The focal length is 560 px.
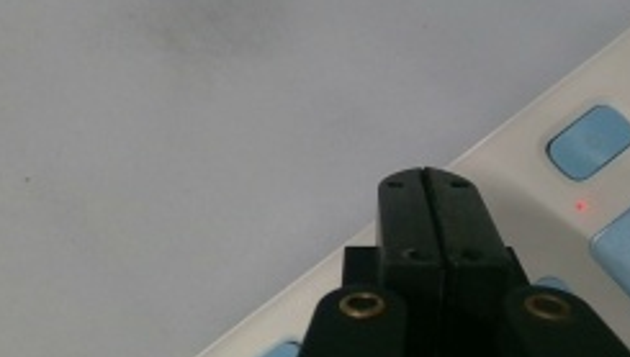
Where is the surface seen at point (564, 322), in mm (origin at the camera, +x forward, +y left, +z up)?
(64, -30, -17)

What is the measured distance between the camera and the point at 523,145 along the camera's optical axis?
4.65 inches

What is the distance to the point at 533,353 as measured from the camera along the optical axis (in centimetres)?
5.9

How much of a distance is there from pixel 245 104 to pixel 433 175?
0.291ft

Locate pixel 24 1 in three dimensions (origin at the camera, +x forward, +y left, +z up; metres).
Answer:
(0.218, 0.108, 0.067)

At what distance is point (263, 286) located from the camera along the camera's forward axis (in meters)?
0.152

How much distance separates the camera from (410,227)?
8.2cm

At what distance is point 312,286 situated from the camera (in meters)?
0.120

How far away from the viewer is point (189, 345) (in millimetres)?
153

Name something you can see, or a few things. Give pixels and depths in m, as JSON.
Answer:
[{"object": "blue button", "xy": [592, 139], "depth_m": 0.114}, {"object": "small red light", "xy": [582, 206], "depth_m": 0.110}]

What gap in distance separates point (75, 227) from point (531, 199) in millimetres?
134

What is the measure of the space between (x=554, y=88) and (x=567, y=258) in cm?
3.9

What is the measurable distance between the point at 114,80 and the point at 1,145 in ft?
0.144

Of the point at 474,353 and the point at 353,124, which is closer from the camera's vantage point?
the point at 474,353

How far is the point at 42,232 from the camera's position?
0.179 metres

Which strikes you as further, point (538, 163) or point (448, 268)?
point (538, 163)

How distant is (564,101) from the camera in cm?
11.9

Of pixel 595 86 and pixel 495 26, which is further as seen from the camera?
pixel 495 26
